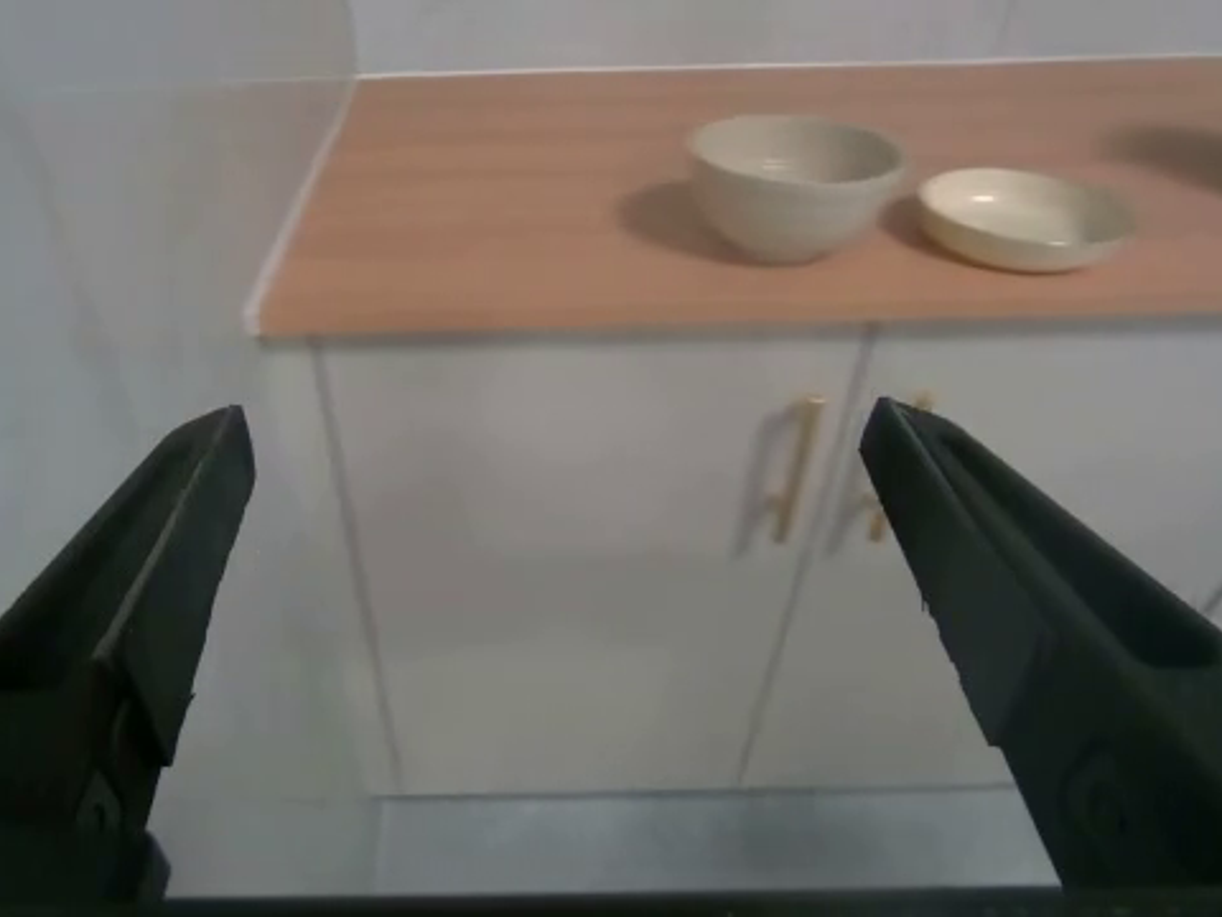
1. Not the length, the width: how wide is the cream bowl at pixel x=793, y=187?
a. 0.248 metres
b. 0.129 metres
b.
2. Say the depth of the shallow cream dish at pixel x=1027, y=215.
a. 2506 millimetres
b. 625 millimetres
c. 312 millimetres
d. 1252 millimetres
b.
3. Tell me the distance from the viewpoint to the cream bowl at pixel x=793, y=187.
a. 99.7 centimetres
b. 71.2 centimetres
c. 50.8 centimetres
c.
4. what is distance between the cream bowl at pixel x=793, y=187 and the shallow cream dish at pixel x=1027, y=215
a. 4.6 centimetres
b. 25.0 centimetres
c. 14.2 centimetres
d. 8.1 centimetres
b.
